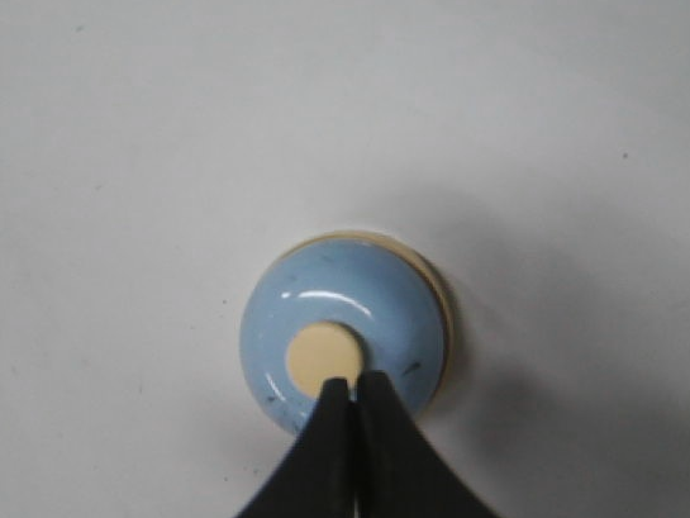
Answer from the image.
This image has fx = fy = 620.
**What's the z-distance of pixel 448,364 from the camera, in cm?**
19.0 centimeters

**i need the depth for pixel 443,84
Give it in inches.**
7.6 inches

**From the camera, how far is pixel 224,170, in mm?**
205 millimeters

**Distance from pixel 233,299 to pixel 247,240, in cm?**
2.0 centimeters

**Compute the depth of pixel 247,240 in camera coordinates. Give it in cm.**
20.4 centimeters

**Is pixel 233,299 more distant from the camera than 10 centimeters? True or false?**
True

